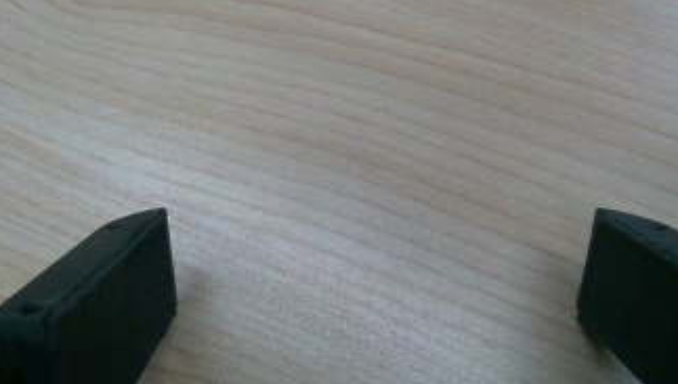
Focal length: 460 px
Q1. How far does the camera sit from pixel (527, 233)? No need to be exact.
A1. The camera is 11 cm from pixel (527, 233).

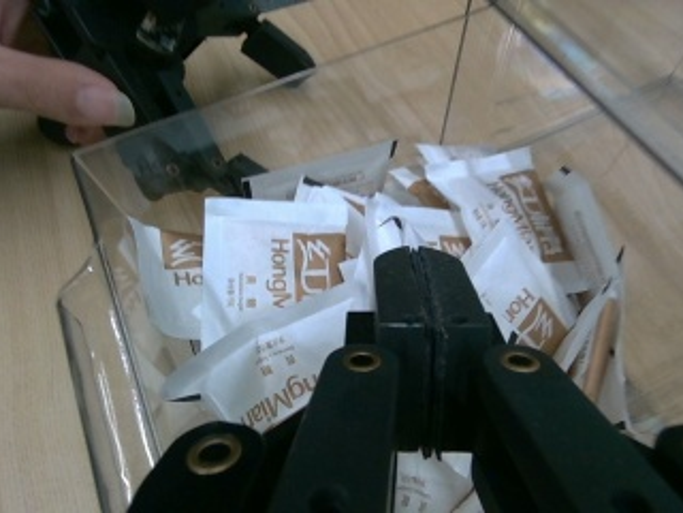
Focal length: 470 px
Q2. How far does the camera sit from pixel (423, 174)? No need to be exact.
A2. The camera is 19 cm from pixel (423, 174).

